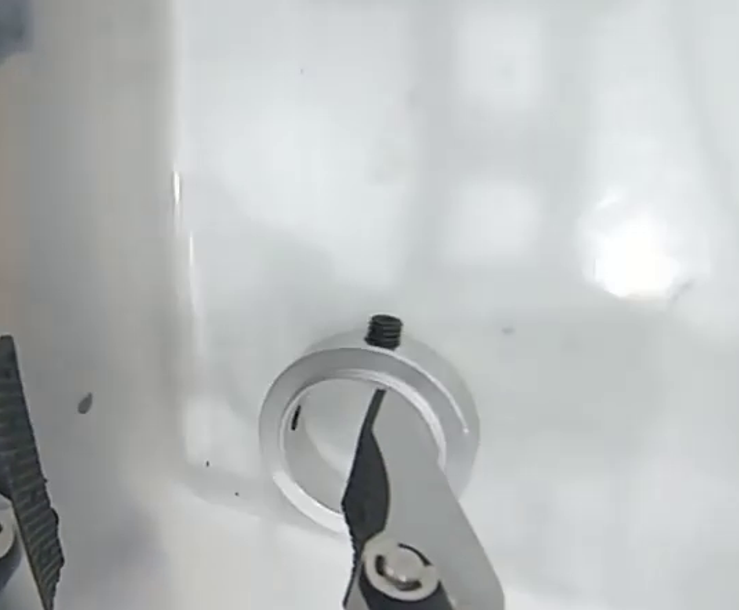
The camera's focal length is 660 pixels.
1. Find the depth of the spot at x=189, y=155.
approximately 16 cm
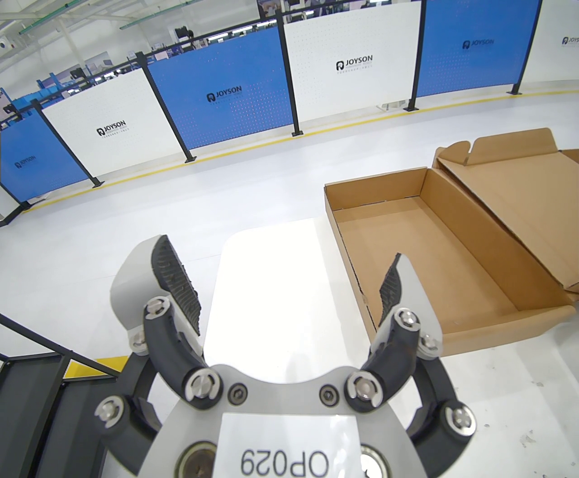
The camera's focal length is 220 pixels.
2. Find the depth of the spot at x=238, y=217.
approximately 166 cm
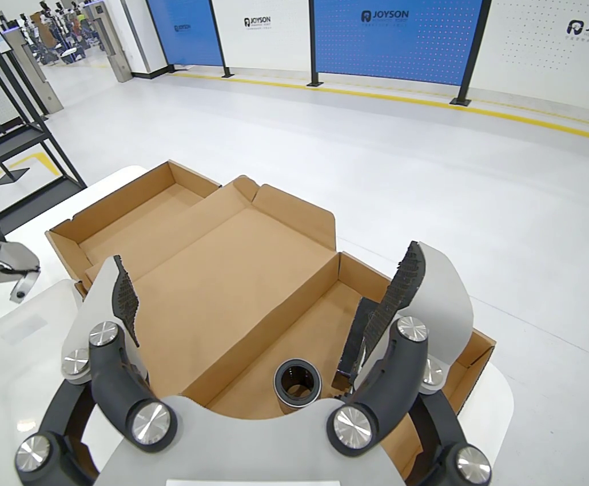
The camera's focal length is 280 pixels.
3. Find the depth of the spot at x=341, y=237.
approximately 143 cm
